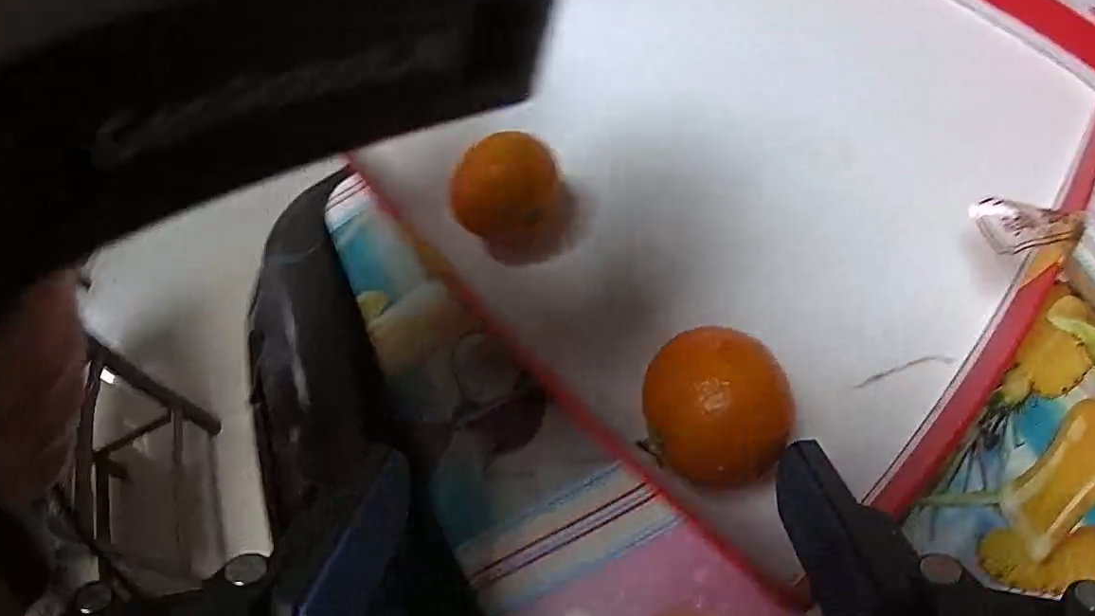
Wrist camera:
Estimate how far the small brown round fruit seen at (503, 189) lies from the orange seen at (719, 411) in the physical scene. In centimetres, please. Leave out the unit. 8.4
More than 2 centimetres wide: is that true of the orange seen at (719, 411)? Yes.
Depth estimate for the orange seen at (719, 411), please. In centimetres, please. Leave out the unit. 11.9
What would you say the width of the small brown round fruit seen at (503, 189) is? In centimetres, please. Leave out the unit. 3.2
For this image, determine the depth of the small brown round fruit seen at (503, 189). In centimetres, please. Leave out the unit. 15.8
